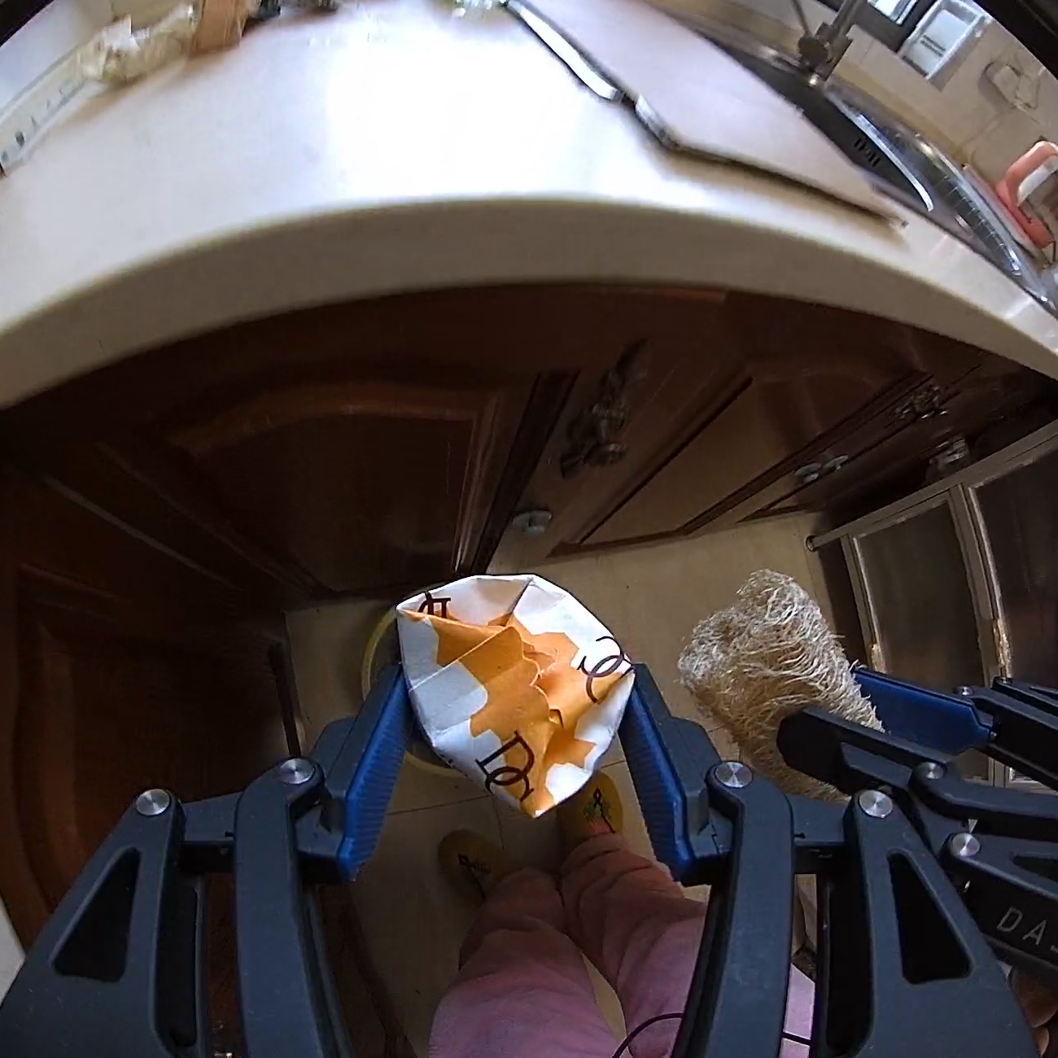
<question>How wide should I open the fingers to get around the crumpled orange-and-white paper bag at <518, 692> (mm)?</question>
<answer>Just about 58 mm.</answer>
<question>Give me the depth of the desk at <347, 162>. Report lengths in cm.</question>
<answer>I'd say 11.9 cm.</answer>
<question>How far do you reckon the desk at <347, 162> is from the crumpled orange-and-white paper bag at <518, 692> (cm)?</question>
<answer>approx 16.4 cm</answer>
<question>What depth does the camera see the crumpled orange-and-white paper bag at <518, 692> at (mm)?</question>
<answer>The crumpled orange-and-white paper bag at <518, 692> sits about 103 mm away.</answer>
